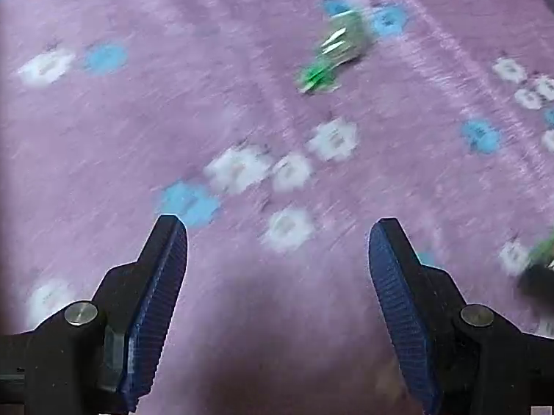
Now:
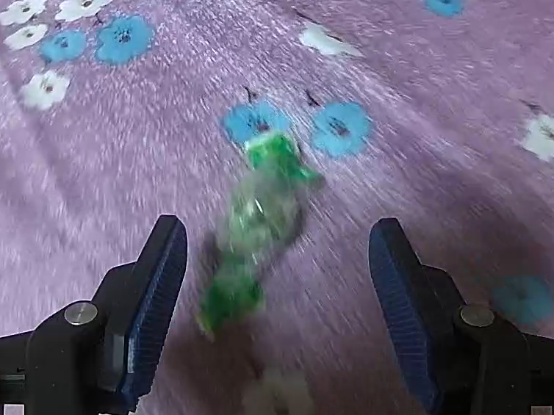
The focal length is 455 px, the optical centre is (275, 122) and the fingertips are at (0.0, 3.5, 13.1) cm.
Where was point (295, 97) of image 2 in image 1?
[367, 0]
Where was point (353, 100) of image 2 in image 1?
[400, 4]
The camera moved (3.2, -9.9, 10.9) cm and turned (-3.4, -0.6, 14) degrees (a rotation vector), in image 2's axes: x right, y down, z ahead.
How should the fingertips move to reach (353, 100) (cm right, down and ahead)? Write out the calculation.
Same point in image 1: (400, 4)
Lens distortion: small
With the camera's turn undone = (400, 4) rotated by (3.4, 0.6, -14) degrees = (371, -54)
Shift in y = -54 − 100 = -154 px
Pixels from centre = -54 − 122 = -176 px
Depth = (focal length × move down − pixels from centre × move ahead) / shift = (455 × (-9.9) − (-176) × 10.9) / (-154) = (-4504.5 − (-1918.4)) / (-154) = -2586.1 / (-154) = 16.8 cm
Right of the camera = (x − centre x) × depth / focal length = (353 − 275) × 16.8 / 455 = 2.9 cm
Down from the camera = (y − centre y) × depth / focal length = (100 − 122) × 16.8 / 455 = -0.8 cm
Offset = (right, down, depth) − fingertips = (2.9, -0.8, 16.8) − (0.0, 3.5, 13.1) = (2.9, -4.3, 3.7) cm
Between the fingers? no
